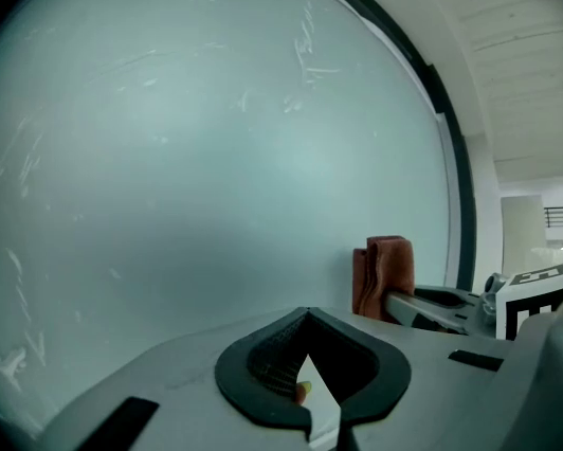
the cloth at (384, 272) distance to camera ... 15.3 centimetres.
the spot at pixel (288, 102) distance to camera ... 15.1 centimetres.
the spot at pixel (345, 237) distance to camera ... 18.0 centimetres.
